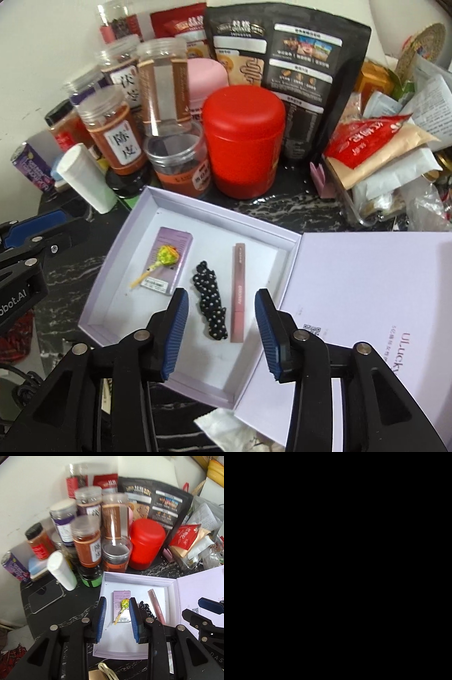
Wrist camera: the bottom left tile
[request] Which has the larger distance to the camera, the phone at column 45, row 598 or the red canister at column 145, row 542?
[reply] The phone
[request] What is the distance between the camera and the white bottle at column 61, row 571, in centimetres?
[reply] 22.6 centimetres
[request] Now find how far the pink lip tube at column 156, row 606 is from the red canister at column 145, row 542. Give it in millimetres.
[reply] 185 millimetres
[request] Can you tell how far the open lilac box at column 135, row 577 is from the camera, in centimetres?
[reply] 29.4 centimetres
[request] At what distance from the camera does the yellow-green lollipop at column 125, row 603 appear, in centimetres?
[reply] 25.7 centimetres
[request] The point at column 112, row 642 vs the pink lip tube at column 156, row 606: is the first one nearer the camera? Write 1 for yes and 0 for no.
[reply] 1
